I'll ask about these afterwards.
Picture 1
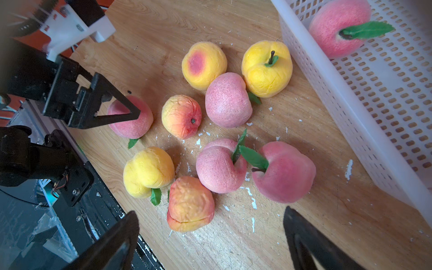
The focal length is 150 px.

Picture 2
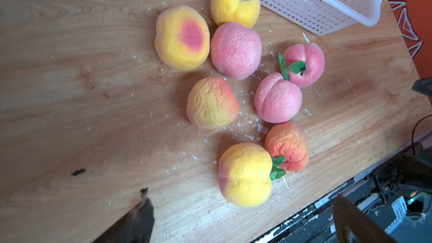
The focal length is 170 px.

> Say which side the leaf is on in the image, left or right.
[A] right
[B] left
[A] right
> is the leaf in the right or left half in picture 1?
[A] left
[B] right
[B] right
